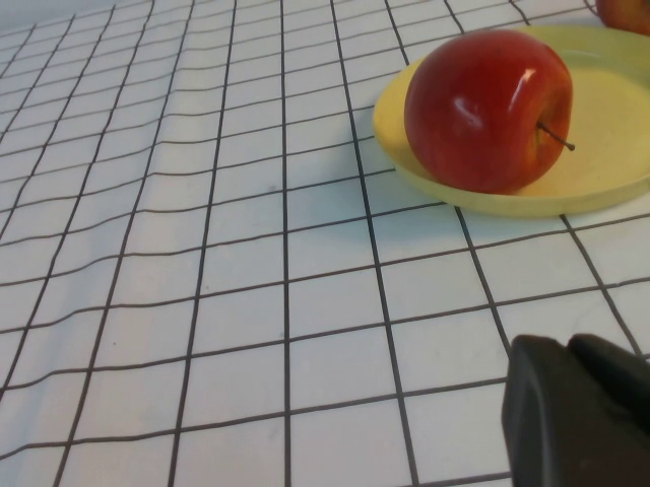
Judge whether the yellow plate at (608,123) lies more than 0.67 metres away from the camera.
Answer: No
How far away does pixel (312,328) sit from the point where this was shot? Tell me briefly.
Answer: The camera depth at pixel (312,328) is 0.295 metres.
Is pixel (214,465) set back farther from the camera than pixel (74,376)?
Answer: No
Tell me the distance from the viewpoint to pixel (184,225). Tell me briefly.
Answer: Pixel (184,225) sits 0.375 metres from the camera.
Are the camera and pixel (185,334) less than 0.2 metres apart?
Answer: No
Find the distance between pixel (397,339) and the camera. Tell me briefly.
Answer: The photo places pixel (397,339) at a depth of 0.279 metres.
